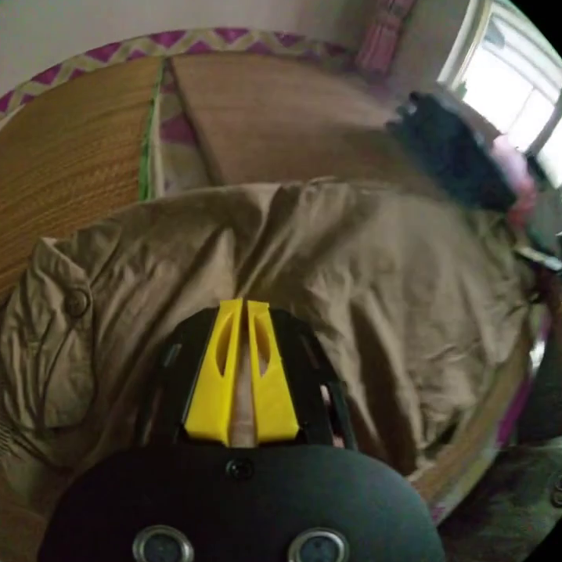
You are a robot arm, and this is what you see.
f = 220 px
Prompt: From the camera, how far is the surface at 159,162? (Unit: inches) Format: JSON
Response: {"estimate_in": 13.6}

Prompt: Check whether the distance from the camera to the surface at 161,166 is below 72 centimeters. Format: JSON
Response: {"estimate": true}

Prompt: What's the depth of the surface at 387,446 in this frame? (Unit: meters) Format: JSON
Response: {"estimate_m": 0.193}

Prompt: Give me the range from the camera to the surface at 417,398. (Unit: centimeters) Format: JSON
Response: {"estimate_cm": 22.6}

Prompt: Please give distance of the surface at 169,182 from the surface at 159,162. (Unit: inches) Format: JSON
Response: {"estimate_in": 2.8}

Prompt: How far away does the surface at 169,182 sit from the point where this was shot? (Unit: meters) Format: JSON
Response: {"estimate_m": 0.328}

